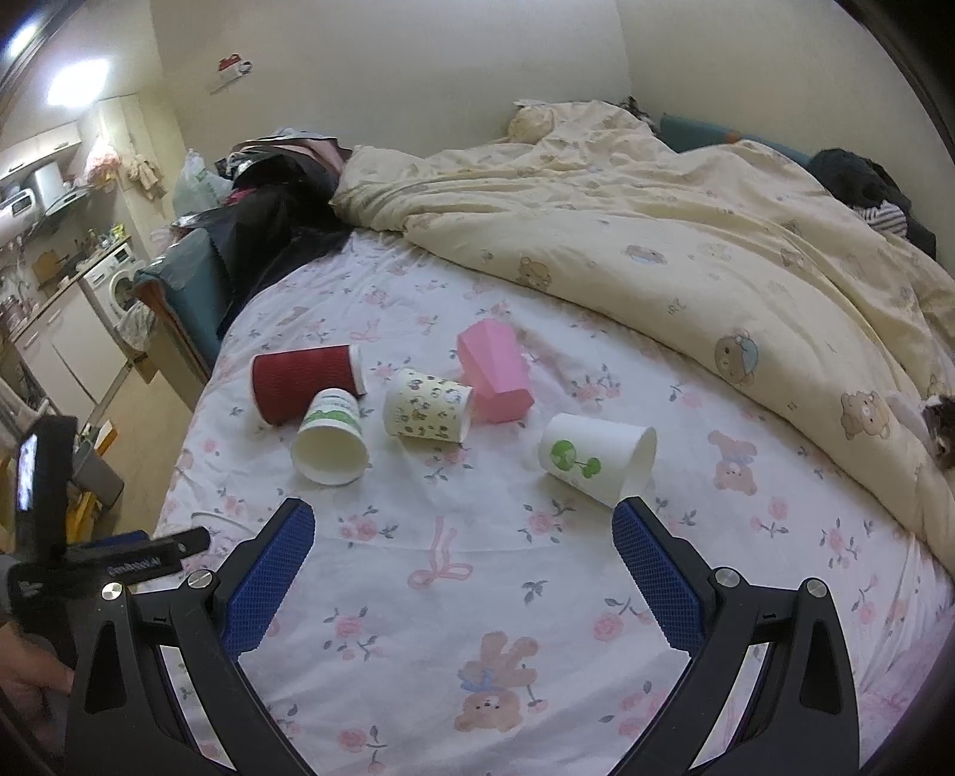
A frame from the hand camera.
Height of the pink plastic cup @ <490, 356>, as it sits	54 mm.
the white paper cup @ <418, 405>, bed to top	60 mm.
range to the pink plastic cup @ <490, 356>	359 mm.
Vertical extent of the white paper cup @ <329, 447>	64 mm.
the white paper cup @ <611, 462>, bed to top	70 mm.
